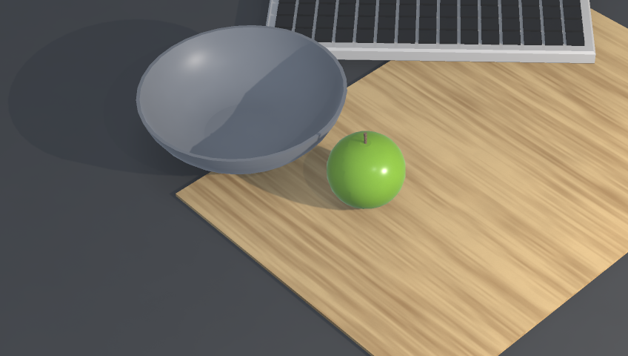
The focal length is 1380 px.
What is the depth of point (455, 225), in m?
1.11
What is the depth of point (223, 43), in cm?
122.9
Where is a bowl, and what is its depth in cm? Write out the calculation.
Position in the image: (241, 98)
Edges: (136, 99), (344, 99)
Apparent size = 344 - 136 = 208 px
Real size ≈ 17.5 cm
Depth = focal length × real size / apparent size = 1380 × 17.5 / 208 = 116.1 cm
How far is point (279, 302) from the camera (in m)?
1.06
